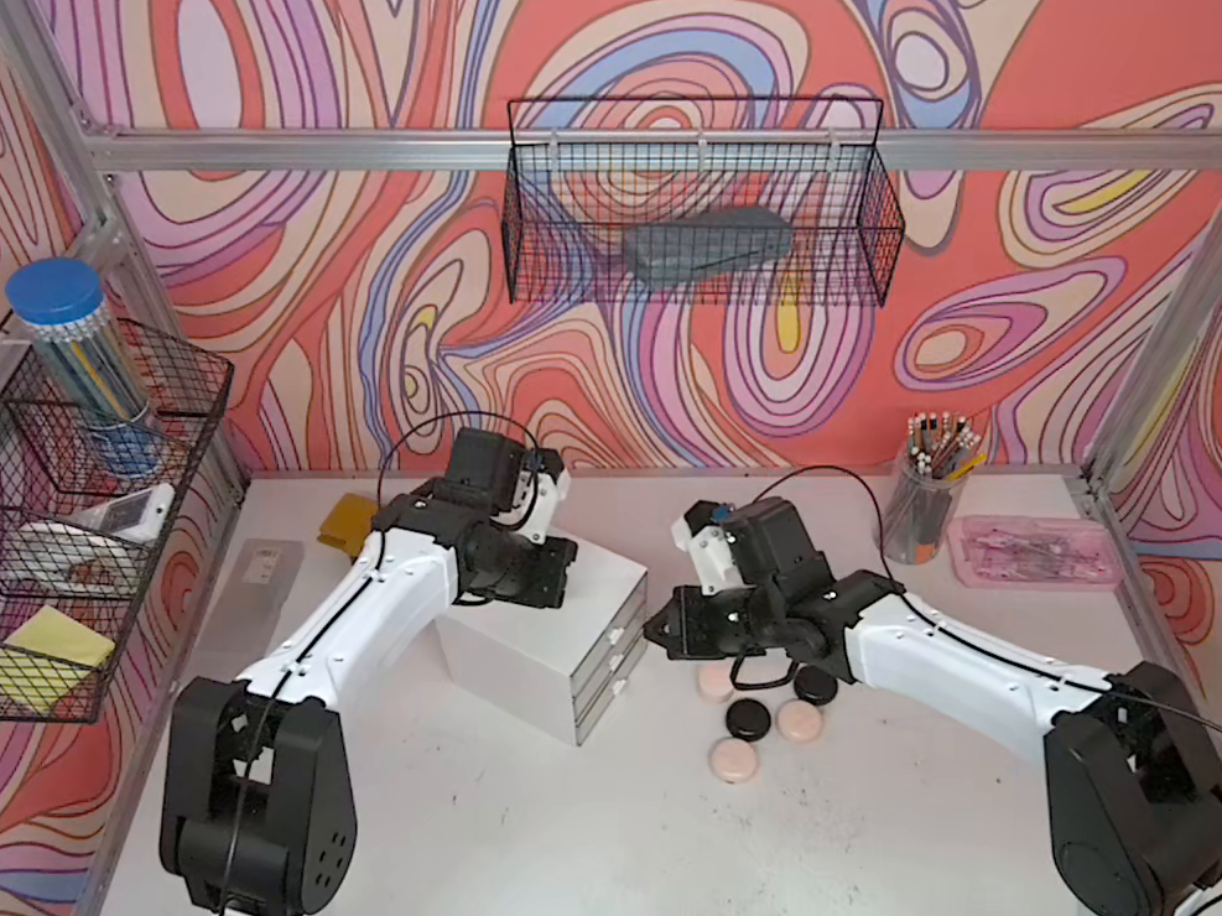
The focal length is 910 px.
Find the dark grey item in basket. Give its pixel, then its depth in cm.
(747, 234), 89.5 cm
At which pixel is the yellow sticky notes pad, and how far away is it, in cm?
(39, 665), 64.4 cm
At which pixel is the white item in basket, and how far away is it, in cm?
(138, 515), 74.3 cm
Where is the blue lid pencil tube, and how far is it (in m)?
(65, 303), 0.710 m
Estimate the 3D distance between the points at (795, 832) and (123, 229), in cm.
93.5
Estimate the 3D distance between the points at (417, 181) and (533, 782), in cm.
65.0
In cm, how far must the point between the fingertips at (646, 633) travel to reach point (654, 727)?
12.9
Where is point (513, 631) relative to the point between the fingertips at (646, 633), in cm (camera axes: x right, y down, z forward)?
-13.2, -0.3, -1.8
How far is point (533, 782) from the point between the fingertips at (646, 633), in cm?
20.8
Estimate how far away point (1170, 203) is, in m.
0.98
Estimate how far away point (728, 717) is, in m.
0.98
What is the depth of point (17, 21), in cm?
79.7
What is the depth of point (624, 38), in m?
0.86
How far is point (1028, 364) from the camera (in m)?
1.15
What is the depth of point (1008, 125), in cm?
91.7
